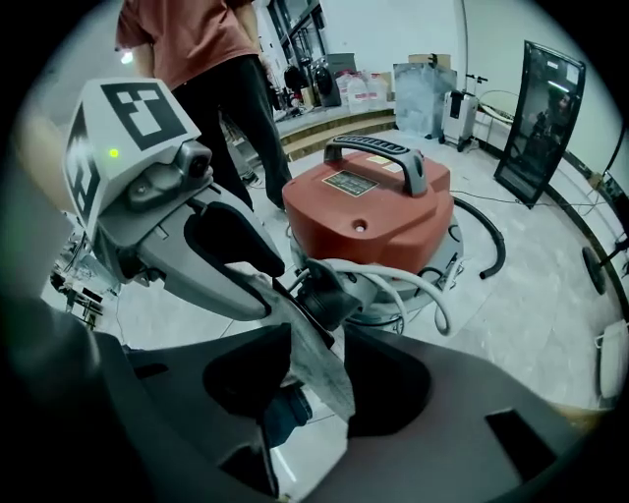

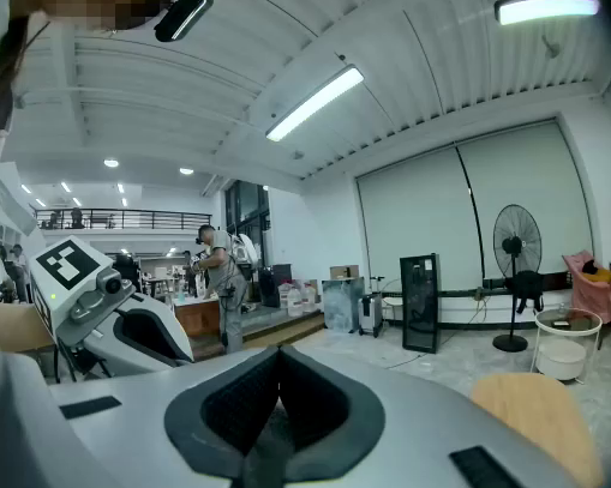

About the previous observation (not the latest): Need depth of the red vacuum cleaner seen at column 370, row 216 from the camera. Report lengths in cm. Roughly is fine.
13 cm
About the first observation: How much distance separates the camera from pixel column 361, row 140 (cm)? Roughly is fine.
15 cm
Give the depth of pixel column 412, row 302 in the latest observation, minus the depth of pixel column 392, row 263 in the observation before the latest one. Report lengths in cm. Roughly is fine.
172 cm
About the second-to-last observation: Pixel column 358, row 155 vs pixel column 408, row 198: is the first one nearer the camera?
no
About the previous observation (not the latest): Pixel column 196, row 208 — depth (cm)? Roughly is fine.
10 cm
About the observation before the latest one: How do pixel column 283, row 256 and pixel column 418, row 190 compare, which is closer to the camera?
pixel column 418, row 190
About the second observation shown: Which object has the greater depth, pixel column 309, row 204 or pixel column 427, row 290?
pixel column 309, row 204
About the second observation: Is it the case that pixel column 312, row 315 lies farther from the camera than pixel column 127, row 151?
yes
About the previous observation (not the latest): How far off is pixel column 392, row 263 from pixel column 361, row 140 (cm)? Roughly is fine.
15 cm
